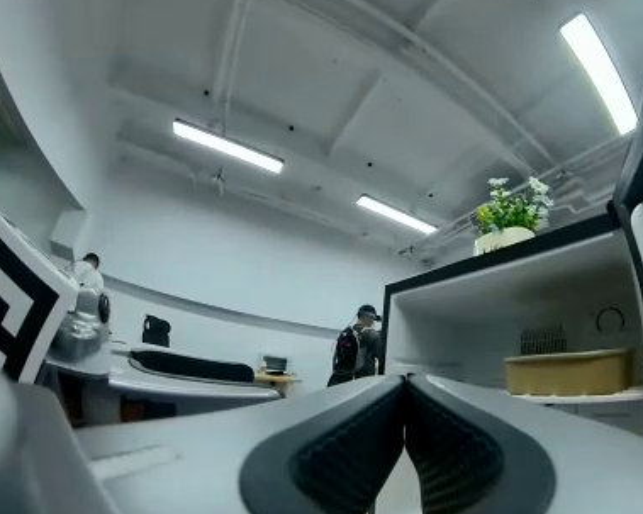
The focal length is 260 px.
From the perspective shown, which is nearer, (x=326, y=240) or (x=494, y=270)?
(x=494, y=270)

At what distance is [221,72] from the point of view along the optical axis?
2293mm

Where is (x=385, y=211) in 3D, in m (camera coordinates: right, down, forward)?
(0.764, -0.563, 3.020)

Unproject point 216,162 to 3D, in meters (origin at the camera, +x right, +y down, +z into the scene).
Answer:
(-1.480, -1.265, 3.494)

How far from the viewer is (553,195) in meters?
2.120

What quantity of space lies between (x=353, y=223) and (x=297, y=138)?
5.243 feet

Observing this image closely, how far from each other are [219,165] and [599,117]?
4.783 metres

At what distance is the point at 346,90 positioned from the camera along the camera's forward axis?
7.747ft

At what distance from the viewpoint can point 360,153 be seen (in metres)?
3.083

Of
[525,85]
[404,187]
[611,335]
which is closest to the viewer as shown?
[611,335]

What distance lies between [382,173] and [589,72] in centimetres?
262.9

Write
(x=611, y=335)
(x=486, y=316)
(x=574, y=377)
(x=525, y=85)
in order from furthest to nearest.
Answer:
(x=525, y=85) → (x=486, y=316) → (x=611, y=335) → (x=574, y=377)

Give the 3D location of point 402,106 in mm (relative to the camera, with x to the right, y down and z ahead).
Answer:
(757, -1576, 2324)

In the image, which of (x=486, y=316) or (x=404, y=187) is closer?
(x=486, y=316)

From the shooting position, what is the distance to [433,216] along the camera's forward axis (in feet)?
12.079

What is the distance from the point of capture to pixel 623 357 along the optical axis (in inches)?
5.13

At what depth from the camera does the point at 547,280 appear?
0.246 m

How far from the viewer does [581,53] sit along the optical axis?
0.761 metres

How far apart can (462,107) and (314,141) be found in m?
1.789

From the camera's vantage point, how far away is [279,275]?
3.834 metres

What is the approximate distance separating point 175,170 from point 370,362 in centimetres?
366.0

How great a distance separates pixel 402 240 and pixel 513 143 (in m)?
2.459

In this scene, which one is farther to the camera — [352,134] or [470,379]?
[352,134]
